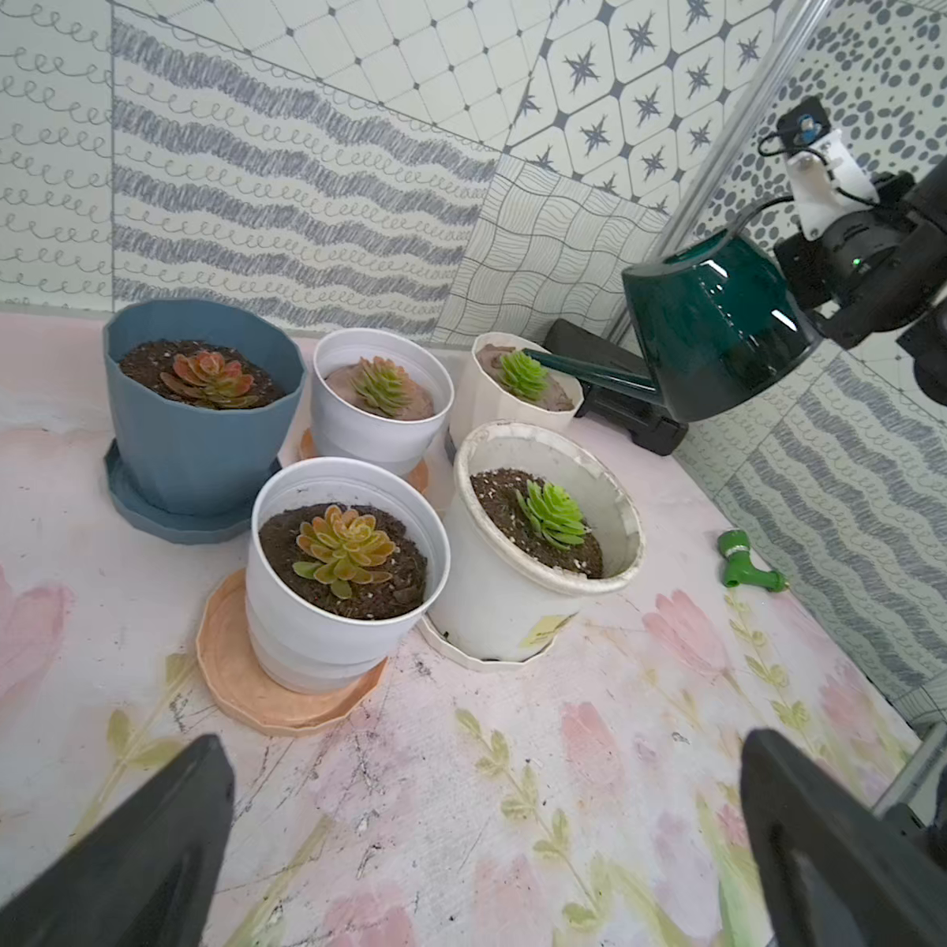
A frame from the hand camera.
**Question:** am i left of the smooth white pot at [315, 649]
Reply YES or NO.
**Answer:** NO

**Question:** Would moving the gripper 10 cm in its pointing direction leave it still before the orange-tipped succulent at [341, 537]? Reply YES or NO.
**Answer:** YES

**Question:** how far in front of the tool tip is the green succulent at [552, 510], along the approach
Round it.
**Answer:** ~31 cm

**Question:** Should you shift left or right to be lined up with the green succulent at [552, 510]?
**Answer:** right

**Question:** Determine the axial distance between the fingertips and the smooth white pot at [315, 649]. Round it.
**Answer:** ~17 cm

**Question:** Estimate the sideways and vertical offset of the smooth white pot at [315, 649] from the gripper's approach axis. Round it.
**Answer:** left by 10 cm; down by 15 cm

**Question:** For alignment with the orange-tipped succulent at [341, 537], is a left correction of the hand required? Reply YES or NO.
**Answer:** YES

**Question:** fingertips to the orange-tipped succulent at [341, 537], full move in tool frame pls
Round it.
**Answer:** left by 9 cm; down by 11 cm; forward by 22 cm

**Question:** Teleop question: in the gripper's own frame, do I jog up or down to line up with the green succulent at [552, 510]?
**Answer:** down

